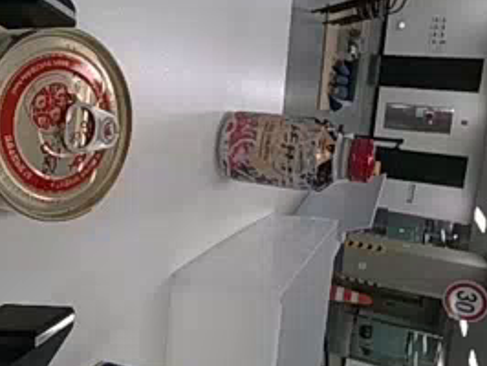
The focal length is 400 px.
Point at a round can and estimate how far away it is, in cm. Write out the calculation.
Pixel: (33, 105)
Edge pixels: (31, 32), (31, 216)
Size in pixels = 216 - 32 = 184 px
True size ~ 6.9 cm
Distance = focal length * true size / size in pixels = 400 * 6.9 / 184 = 15.0 cm
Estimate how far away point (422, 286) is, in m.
7.769
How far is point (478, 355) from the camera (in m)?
6.696
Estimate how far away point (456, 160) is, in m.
9.064
